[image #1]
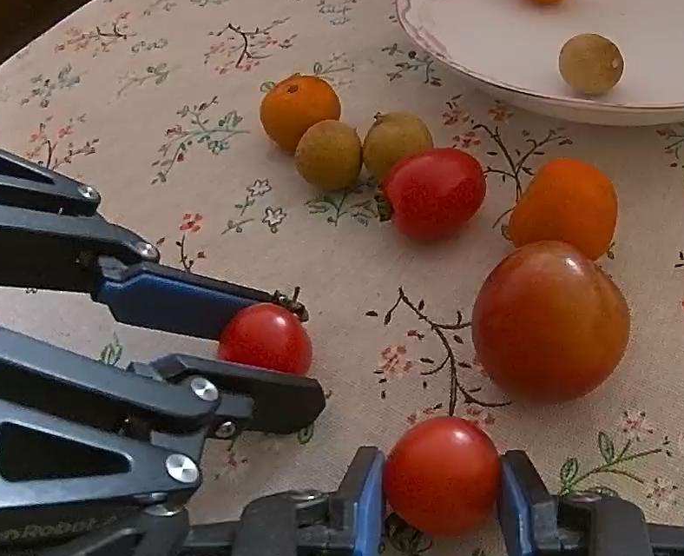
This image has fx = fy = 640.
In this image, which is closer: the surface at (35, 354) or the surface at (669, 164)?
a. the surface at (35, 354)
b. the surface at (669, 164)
a

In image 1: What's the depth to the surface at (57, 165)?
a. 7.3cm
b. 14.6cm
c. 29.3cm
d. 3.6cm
c

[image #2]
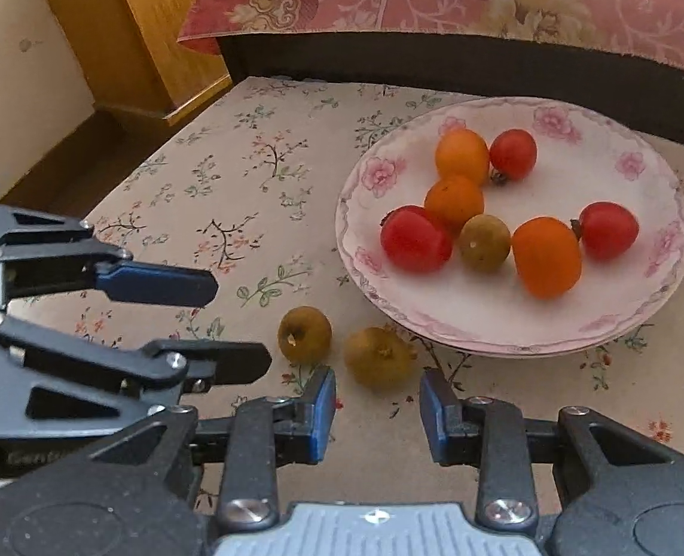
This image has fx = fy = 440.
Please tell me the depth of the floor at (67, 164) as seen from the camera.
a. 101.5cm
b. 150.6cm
a

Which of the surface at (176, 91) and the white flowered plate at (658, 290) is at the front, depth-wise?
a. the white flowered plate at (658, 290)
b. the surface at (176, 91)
a

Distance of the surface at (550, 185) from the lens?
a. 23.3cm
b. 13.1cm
a

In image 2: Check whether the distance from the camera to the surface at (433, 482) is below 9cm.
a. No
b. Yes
a

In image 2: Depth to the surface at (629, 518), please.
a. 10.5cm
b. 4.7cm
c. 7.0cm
b

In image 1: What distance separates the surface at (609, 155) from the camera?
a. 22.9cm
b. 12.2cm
a

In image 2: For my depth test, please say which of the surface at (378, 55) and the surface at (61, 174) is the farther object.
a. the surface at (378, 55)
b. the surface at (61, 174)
b

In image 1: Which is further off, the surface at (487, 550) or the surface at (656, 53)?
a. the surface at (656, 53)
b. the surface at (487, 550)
a

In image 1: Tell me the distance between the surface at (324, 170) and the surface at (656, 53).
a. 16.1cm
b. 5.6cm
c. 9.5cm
a

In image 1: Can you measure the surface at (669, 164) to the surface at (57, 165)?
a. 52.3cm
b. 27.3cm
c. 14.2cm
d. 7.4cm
b

